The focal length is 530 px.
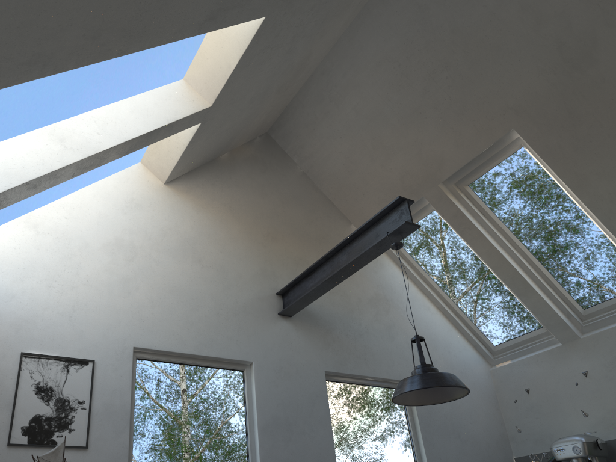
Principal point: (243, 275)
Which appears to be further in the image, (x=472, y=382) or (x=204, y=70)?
(x=472, y=382)

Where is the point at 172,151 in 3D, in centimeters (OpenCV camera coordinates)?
(-56, -101, 427)

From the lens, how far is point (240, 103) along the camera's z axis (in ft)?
13.7

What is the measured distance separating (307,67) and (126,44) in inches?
102

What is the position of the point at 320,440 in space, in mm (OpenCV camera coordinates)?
(604, 1306, 4173)

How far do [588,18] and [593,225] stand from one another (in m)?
1.65

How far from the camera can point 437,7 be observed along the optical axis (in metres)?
3.99

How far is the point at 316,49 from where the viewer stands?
4.37m

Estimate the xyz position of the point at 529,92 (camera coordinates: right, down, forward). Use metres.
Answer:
(2.16, -1.38, 3.94)

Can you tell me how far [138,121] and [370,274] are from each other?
2.91 meters

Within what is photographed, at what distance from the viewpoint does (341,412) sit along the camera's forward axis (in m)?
4.48

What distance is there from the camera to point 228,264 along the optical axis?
14.8 ft

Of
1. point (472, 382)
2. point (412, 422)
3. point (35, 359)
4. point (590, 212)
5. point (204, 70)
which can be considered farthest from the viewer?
point (472, 382)

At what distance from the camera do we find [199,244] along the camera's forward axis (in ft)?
14.6

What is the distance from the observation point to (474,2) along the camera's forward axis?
12.6 ft

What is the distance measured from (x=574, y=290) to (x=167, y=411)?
3750mm

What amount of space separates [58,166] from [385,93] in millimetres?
2969

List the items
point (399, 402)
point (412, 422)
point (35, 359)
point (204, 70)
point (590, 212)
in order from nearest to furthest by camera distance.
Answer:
1. point (399, 402)
2. point (35, 359)
3. point (204, 70)
4. point (590, 212)
5. point (412, 422)

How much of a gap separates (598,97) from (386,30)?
5.36 ft

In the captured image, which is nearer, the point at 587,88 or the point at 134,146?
the point at 134,146

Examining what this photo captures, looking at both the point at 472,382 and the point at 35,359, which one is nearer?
the point at 35,359

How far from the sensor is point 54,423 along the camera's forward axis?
130 inches

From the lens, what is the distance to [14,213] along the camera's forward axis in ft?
38.6
